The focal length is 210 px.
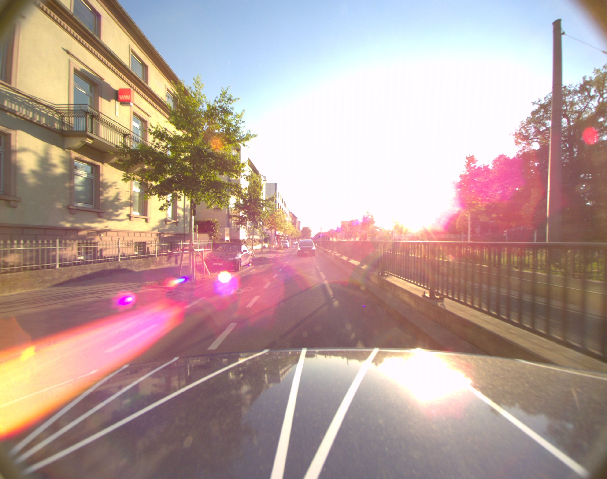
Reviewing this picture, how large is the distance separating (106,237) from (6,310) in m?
6.27

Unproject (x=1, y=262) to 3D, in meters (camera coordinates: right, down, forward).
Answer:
(-9.37, 0.62, 6.58)

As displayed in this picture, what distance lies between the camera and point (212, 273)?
1067 centimetres

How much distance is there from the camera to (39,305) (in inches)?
198

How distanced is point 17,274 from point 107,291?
8.33 feet

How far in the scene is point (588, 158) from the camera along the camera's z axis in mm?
27333

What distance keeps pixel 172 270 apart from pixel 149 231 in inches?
146

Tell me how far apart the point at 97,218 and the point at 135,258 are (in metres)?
2.45

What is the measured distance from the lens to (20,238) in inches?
278

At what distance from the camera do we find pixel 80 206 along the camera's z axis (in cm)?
902

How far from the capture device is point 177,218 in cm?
1546

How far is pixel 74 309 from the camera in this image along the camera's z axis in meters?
4.87

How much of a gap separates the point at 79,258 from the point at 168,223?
5.83m

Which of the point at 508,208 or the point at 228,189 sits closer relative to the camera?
the point at 228,189

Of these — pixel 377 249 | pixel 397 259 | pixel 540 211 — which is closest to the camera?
pixel 397 259

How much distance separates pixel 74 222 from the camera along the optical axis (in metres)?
8.67

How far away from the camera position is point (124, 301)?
564 cm

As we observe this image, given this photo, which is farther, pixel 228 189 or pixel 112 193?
pixel 112 193

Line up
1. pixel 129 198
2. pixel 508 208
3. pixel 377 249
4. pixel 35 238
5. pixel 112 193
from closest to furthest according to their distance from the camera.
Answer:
pixel 377 249 < pixel 35 238 < pixel 112 193 < pixel 129 198 < pixel 508 208

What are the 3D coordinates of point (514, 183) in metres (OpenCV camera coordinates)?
(33.43, -9.24, 33.91)

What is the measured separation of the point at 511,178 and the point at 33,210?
5121 centimetres

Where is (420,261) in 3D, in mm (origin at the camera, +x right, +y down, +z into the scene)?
(2268, 379, 4180)

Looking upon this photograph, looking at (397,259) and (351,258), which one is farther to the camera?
(351,258)
